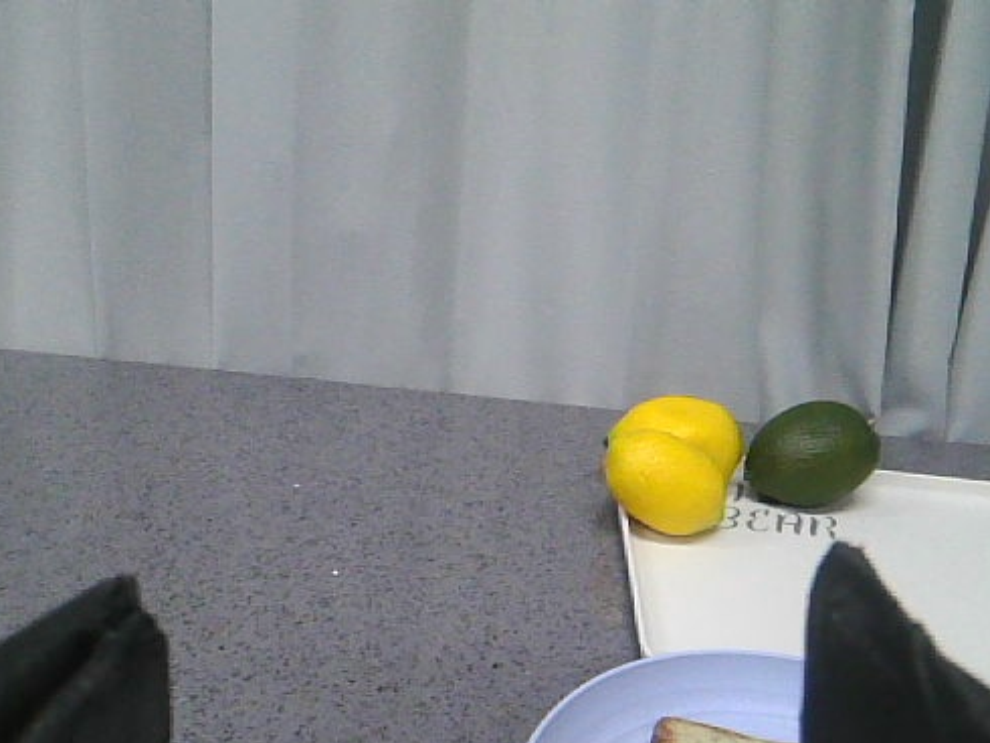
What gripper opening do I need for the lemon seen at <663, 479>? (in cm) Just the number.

7.1

